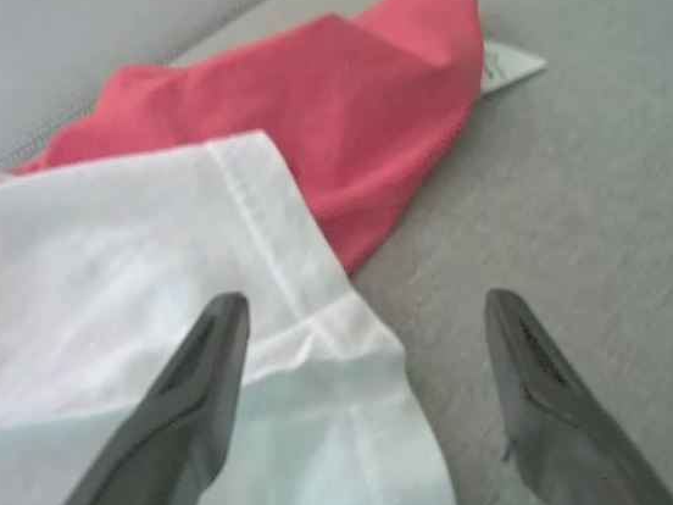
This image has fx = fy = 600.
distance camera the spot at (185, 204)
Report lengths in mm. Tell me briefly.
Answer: Looks like 162mm.
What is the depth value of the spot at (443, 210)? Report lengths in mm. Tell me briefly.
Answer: Close to 188mm.
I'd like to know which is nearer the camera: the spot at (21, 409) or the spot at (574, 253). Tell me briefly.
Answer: The spot at (21, 409) is closer to the camera.
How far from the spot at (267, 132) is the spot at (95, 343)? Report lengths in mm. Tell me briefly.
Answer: Estimated: 82mm.
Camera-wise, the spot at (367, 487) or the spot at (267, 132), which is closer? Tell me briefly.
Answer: The spot at (367, 487) is closest.
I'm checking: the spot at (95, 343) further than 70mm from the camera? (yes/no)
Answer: Yes
